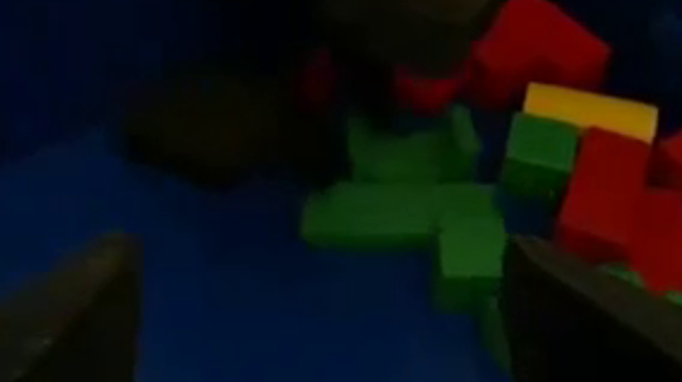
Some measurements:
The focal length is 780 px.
Operator: If this photo were rotated 180 degrees, which side would the green block @ (x=541, y=140) be on, left or right?
(a) right
(b) left
Robot: (b)
Operator: Turn this picture through a half turn: is the green block @ (x=541, y=140) then on the left or right of it?
(a) right
(b) left
Robot: (b)
